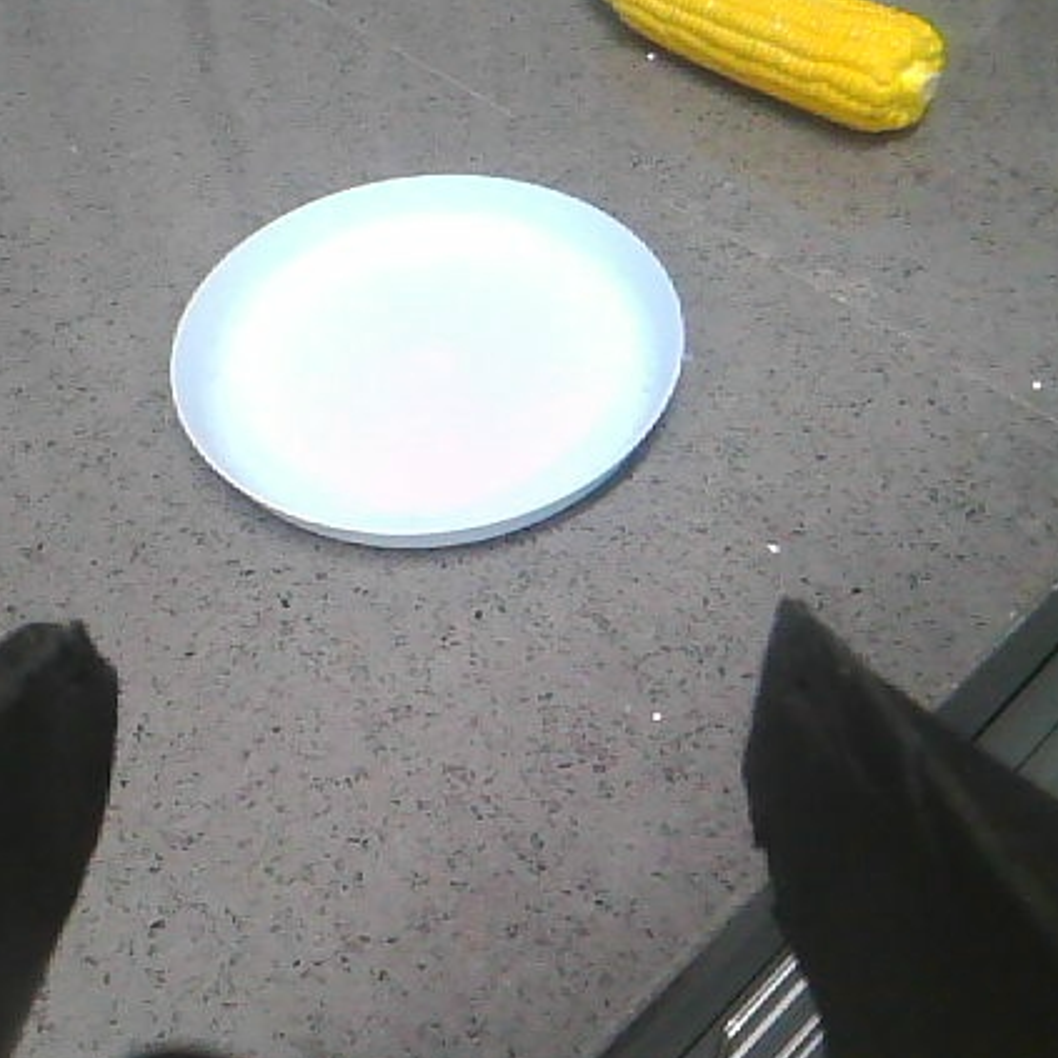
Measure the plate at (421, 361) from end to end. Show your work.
Actual size ≈ 18.0 cm
Opposite edges: (171, 361), (679, 361)
Apparent size = 679 - 171 = 508 px
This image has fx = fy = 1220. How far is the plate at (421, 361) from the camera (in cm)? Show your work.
Distance from the camera = focal length * actual size / apparent size = 1220 * 18.0 / 508 = 43.2 cm
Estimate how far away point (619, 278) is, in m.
0.461
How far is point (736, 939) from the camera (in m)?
0.321
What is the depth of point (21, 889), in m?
0.097
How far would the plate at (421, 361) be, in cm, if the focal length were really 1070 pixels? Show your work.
Distance from the camera = focal length * actual size / apparent size = 1070 * 18.0 / 508 = 37.9 cm
